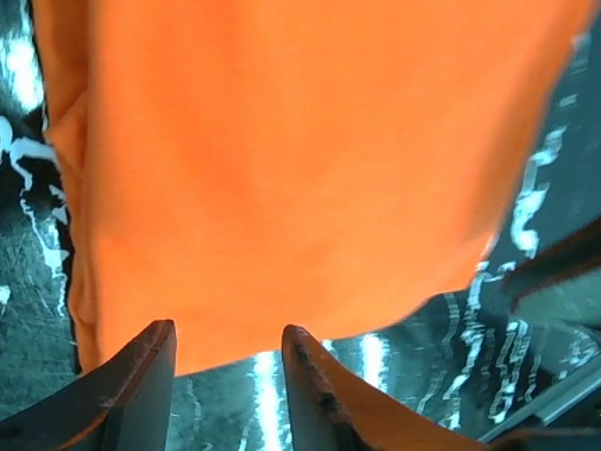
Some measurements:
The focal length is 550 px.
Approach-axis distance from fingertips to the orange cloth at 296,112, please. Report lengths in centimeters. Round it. Close to 7cm.
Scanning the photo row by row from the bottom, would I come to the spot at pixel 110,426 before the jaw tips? Yes.
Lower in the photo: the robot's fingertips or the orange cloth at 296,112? The robot's fingertips are lower in the photo.
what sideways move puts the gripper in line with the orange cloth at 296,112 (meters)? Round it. Probably 0.02m right.
